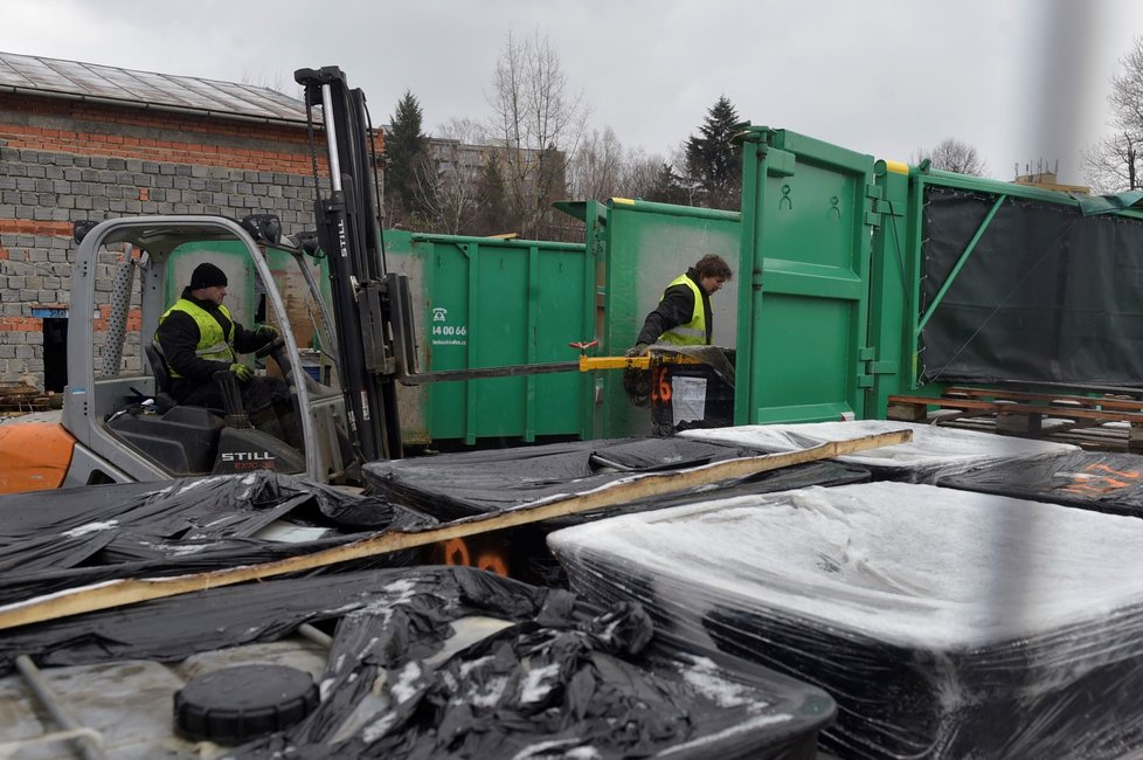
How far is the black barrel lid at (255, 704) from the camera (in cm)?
137.6
